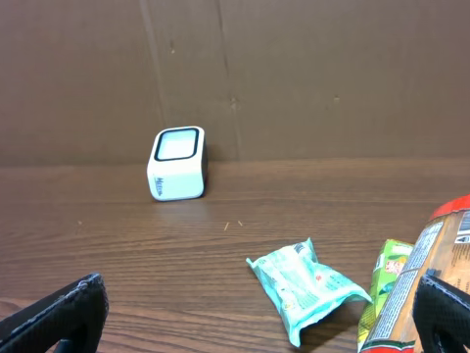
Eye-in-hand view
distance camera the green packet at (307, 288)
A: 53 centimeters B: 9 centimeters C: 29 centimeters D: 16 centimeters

C: 29 centimeters

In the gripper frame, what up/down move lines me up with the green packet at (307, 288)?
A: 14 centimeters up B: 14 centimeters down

B: 14 centimeters down

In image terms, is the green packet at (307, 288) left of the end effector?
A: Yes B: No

B: No

